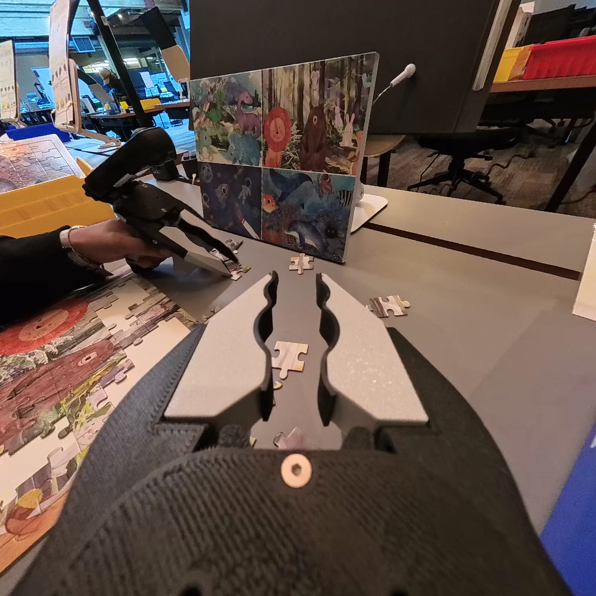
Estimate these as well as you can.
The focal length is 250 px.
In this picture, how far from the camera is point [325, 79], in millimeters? I'd say 278 mm.
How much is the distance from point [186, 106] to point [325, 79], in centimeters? Looks like 301.0 cm.
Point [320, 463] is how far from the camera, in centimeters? 5.1 cm, roughly.
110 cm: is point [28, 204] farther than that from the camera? No.
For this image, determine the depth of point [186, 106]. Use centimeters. About 250.3 cm.
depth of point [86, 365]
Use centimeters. Maybe 26.6 cm.
